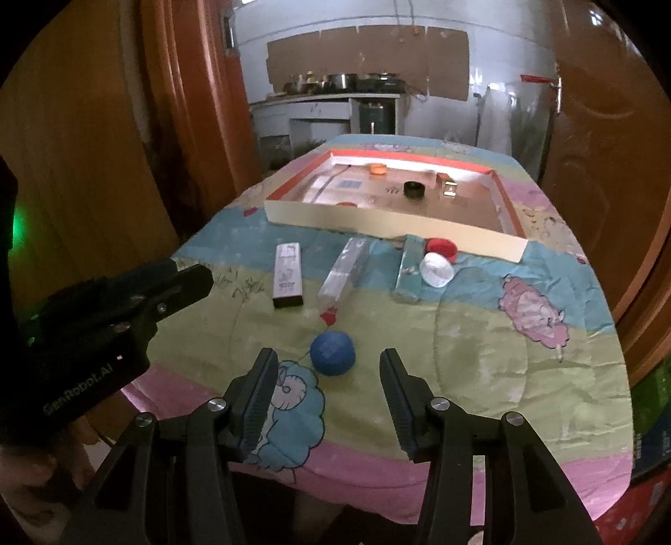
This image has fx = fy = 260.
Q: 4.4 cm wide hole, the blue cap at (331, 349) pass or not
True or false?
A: True
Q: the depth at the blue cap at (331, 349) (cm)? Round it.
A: ~17 cm
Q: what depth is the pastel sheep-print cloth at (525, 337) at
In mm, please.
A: ~163 mm
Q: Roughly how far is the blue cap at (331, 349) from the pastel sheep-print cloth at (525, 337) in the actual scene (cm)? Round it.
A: ~16 cm
